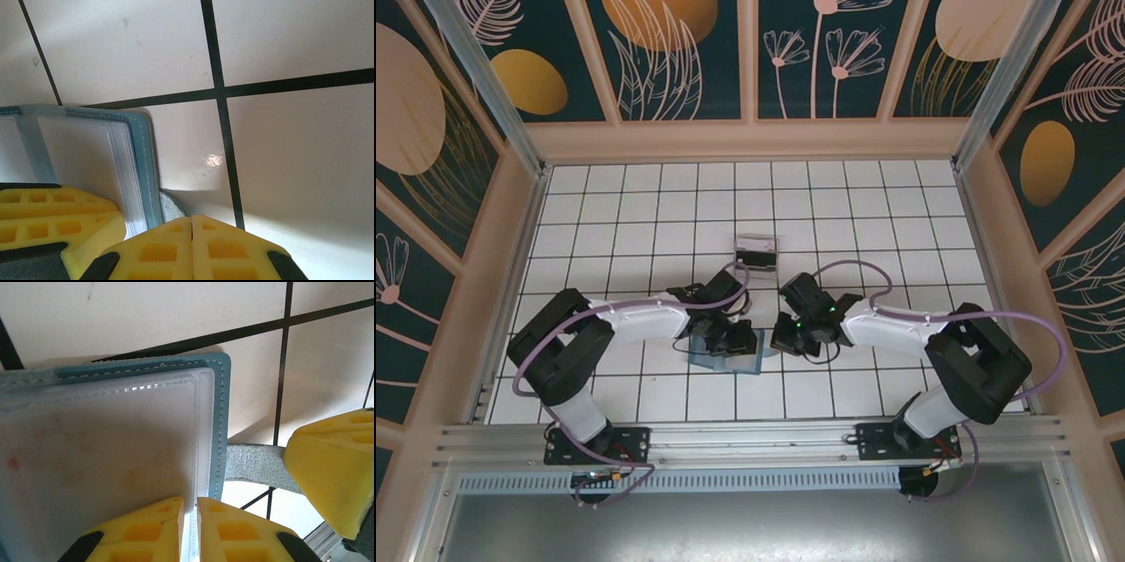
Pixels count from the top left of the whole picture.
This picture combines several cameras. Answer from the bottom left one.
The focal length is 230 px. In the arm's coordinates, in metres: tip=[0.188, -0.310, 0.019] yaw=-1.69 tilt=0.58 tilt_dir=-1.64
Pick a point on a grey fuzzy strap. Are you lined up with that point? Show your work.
Grey fuzzy strap: at (257, 464)
Going straight down, the gripper lands at: (183, 501)
Gap right in the image ≈ 0.041 m
Gap up in the image ≈ 0.005 m
Image right, in the arm's axes = (cos(yaw), sin(yaw)) = (cos(-1.69), sin(-1.69)) = (-0.119, -0.993)
Image up, in the arm's axes = (-sin(yaw), cos(yaw)) = (0.993, -0.119)
Move = gap right × image right + gap up × image up = 0.041 × (-0.119, -0.993) + 0.005 × (0.993, -0.119) = (0.000, -0.041) m
Target = tip + move = (0.188, -0.310) + (0.000, -0.041) = (0.188, -0.351) m
Length of the move = √(0.000² + (-0.041)²) = 0.041 m
Lined up (within 0.02 m)? 0.041 ≥ 0.02, so no
